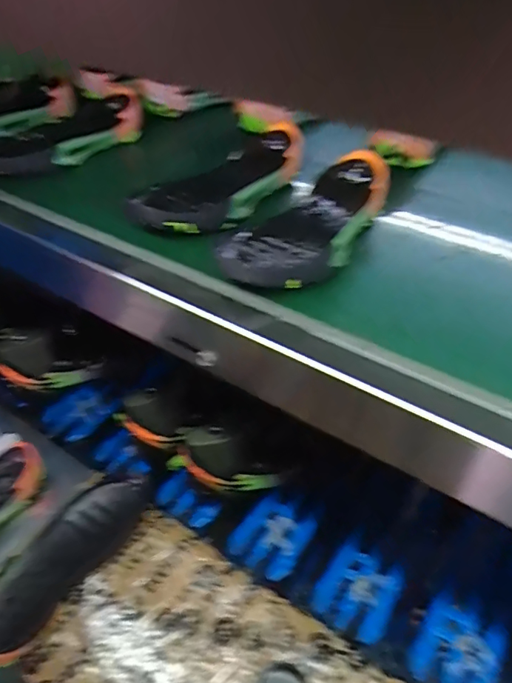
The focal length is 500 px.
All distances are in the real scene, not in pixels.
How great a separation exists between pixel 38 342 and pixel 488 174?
0.780 m

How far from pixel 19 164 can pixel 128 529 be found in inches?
20.39

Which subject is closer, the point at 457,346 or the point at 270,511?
the point at 457,346

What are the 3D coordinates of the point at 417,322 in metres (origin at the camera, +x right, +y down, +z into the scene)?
(0.168, -0.020, 0.520)

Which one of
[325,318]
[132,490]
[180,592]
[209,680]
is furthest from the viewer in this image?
[132,490]

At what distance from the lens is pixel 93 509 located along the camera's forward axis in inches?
28.27

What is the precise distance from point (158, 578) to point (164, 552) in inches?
1.37

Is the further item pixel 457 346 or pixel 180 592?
pixel 180 592

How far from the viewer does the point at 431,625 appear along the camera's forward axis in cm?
66.1

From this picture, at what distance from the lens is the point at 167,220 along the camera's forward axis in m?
0.558

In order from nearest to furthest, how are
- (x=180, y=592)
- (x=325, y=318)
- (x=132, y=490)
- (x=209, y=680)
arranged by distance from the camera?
1. (x=325, y=318)
2. (x=209, y=680)
3. (x=180, y=592)
4. (x=132, y=490)

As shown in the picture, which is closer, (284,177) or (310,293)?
(310,293)

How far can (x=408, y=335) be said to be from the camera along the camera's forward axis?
20.23 inches

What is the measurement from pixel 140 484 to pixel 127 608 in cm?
16.5

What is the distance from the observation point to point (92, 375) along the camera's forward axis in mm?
930

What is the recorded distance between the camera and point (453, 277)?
21.64 inches

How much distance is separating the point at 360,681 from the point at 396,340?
1.303 feet

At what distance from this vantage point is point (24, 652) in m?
0.580

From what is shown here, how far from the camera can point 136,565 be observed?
679 millimetres

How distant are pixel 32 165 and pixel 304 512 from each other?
2.129ft

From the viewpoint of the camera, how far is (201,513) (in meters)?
0.771

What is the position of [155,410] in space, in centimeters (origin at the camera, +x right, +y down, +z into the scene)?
(-15.4, 10.6, 77.0)

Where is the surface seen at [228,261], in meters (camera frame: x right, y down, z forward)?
(-0.028, -0.081, 0.513)
